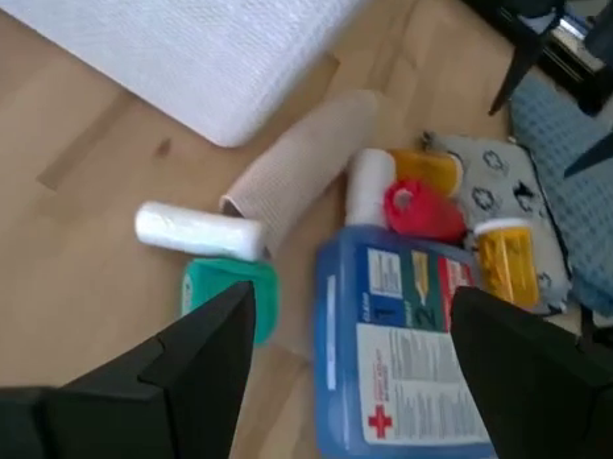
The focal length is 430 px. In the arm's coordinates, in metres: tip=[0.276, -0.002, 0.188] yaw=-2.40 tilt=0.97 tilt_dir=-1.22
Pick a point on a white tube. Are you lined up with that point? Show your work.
White tube: pixel (177, 228)
Going straight down, the gripper lands at: (181, 394)
Gap right in the image ≈ -0.024 m
Gap up in the image ≈ 0.088 m
Image right, in the arm's axes = (cos(yaw), sin(yaw)) = (cos(-2.40), sin(-2.40)) = (-0.737, -0.675)
Image up, in the arm's axes = (-sin(yaw), cos(yaw)) = (0.675, -0.737)
Move = gap right × image right + gap up × image up = -0.024 × (-0.737, -0.675) + 0.088 × (0.675, -0.737) = (0.077, -0.049) m
Target = tip + move = (0.276, -0.002) + (0.077, -0.049) = (0.353, -0.051) m
Distance to move = √(0.077² + (-0.049)²) = 0.091 m
Lined up (within 0.02 m)? 0.091 ≥ 0.02, so no
